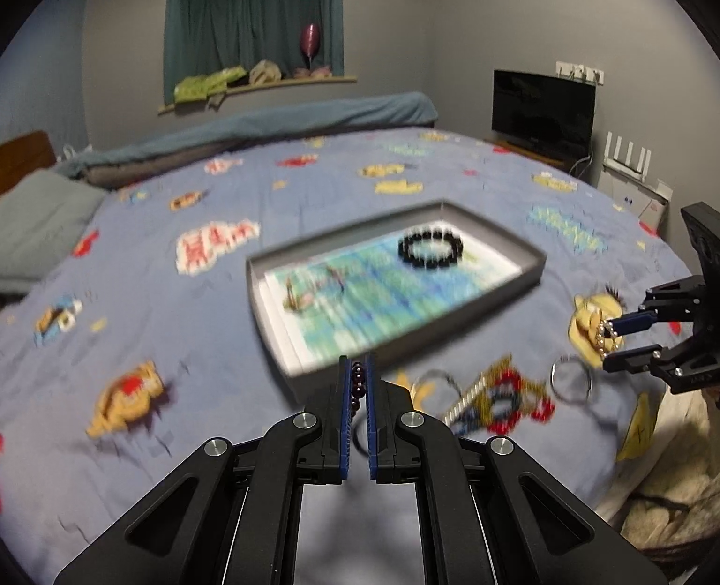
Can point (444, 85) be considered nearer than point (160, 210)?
No

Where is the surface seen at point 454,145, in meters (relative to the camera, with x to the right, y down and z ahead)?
(0.334, -0.519, 0.888)

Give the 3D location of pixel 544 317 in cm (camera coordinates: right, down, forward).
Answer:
(18.9, 2.5, 25.2)

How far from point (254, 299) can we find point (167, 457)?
16.8 cm

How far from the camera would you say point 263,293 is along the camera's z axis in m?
0.314

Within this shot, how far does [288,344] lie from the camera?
9.94 inches

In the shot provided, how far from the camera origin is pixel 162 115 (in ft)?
4.875

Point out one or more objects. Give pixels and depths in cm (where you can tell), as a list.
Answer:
- grey tray [510,288]: 25.5 cm
- dark red bead bracelet [357,388]
- black bead bracelet [430,249]
- thin red cord bracelet [313,288]
- silver hoop [571,382]

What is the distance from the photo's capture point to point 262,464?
0.061 metres

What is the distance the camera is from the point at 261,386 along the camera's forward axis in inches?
8.64

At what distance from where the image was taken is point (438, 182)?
22.72 inches

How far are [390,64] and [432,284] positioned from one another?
260.0cm

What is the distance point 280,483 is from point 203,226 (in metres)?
0.522

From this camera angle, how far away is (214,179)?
0.718 m

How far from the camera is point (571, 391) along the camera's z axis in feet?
0.653

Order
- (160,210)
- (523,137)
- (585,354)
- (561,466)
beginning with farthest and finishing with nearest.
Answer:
(523,137) → (160,210) → (585,354) → (561,466)

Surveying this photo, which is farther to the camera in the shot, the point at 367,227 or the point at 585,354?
the point at 367,227

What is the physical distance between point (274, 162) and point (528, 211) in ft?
2.334
